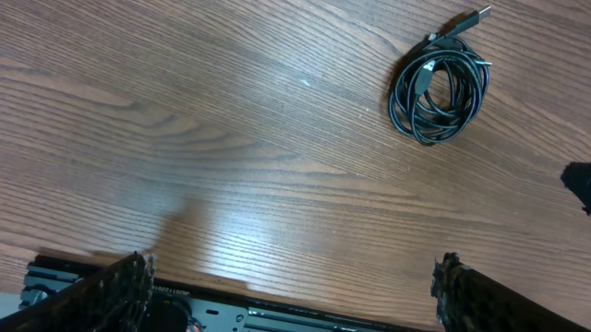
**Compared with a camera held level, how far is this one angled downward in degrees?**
around 70 deg

